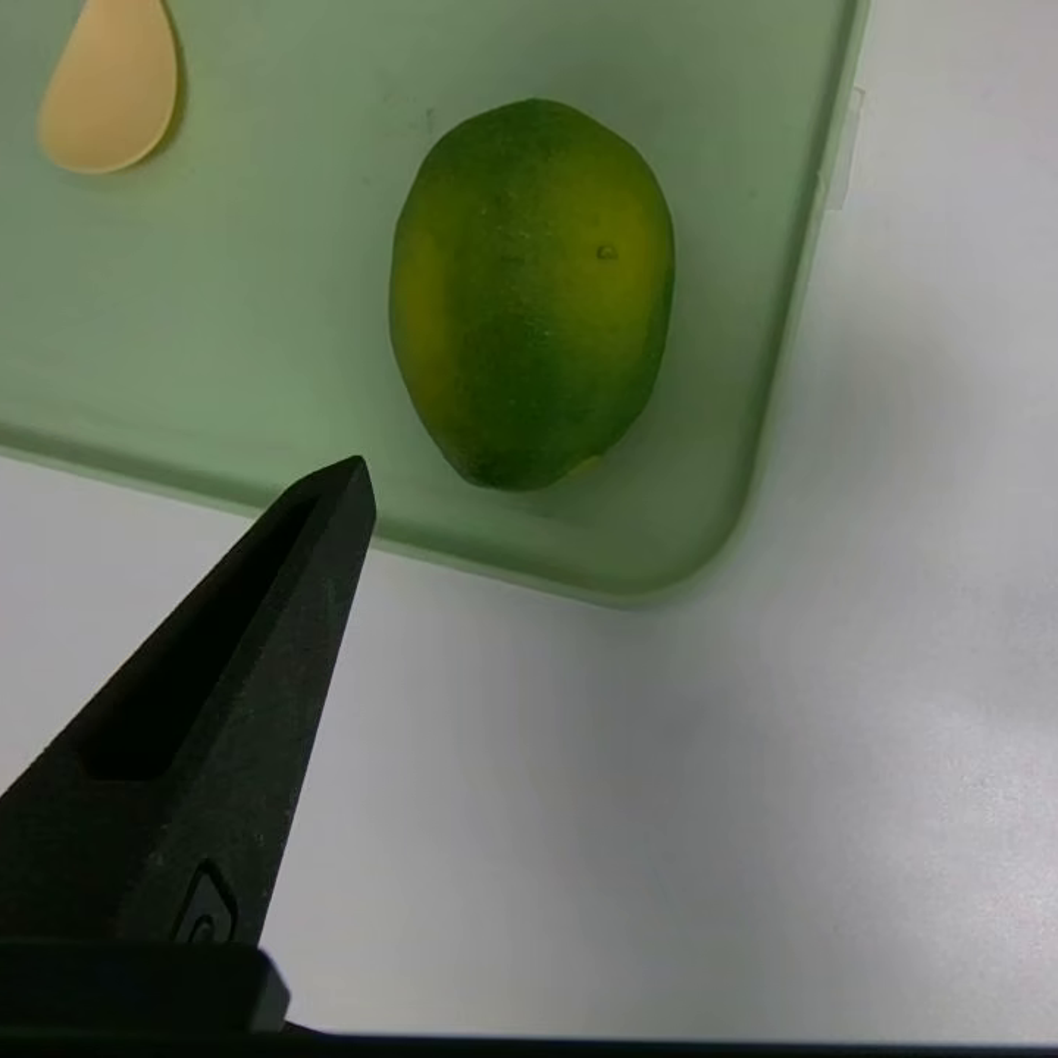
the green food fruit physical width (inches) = 2.3
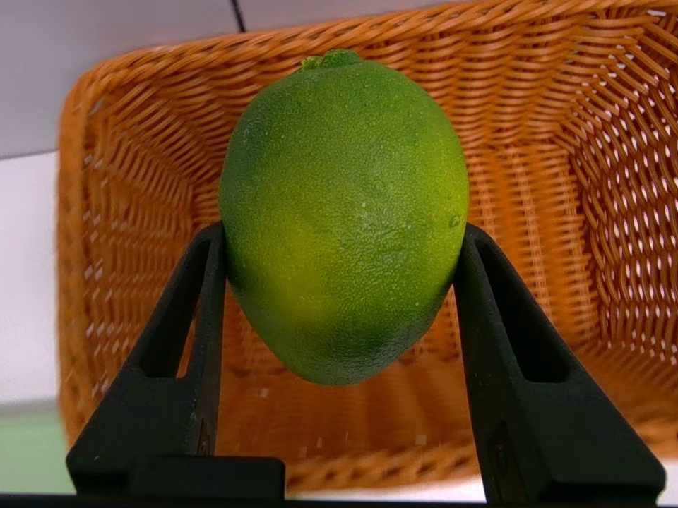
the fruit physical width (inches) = 2.4
